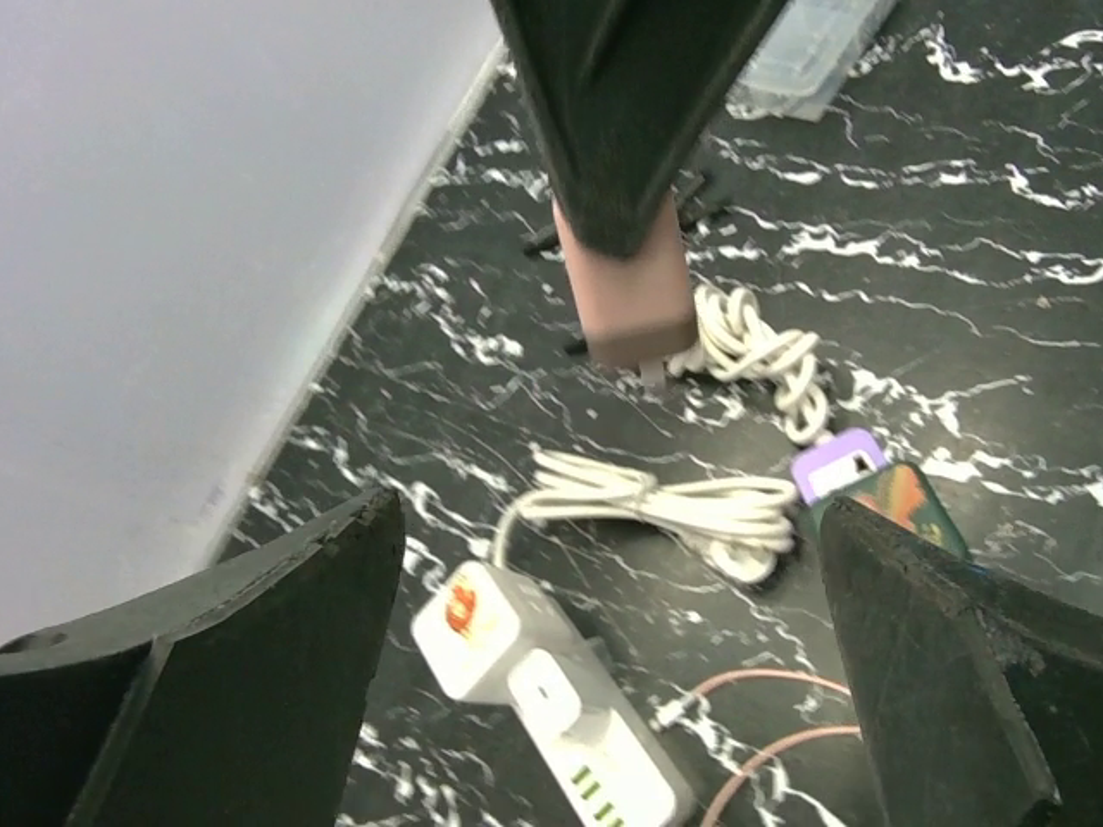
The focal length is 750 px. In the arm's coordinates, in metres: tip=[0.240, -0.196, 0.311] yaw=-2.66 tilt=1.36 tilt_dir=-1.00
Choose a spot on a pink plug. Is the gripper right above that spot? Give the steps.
Pink plug: pixel (636, 297)
Where the gripper would land: (840, 686)
Error right in the image ≈ 0.009 m, after correcting for the viewing angle (in raw pixels, the point is left of the landing spot)
Error up in the image ≈ 0.046 m
Image right, in the arm's axes = (cos(yaw), sin(yaw)) = (cos(-2.66), sin(-2.66)) = (-0.886, -0.463)
Image up, in the arm's axes = (-sin(yaw), cos(yaw)) = (0.463, -0.886)
Move = error right * image right + error up * image up = 0.009 * (-0.886, -0.463) + 0.046 * (0.463, -0.886) = (0.013, -0.045) m
Target = tip + move = (0.240, -0.196) + (0.013, -0.045) = (0.253, -0.241) m
Distance to move = sqrt(0.013^2 + (-0.045)^2) = 0.047 m
Lined up (within 0.02 m)? 0.047 >= 0.02, so no
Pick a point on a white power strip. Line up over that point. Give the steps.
White power strip: pixel (545, 690)
Where the gripper would land: (840, 686)
Error right in the image ≈ -0.137 m
Error up in the image ≈ -0.003 m
Image right, in the arm's axes = (cos(yaw), sin(yaw)) = (cos(-2.66), sin(-2.66)) = (-0.886, -0.463)
Image up, in the arm's axes = (-sin(yaw), cos(yaw)) = (0.463, -0.886)
Move = error right * image right + error up * image up = -0.137 * (-0.886, -0.463) + (-0.003) * (0.463, -0.886) = (0.120, 0.066) m
Target = tip + move = (0.240, -0.196) + (0.120, 0.066) = (0.360, -0.130) m
Distance to move = sqrt(0.120^2 + 0.066^2) = 0.137 m
Lined up before moving (within 0.02 m)? 0.137 >= 0.02, so no
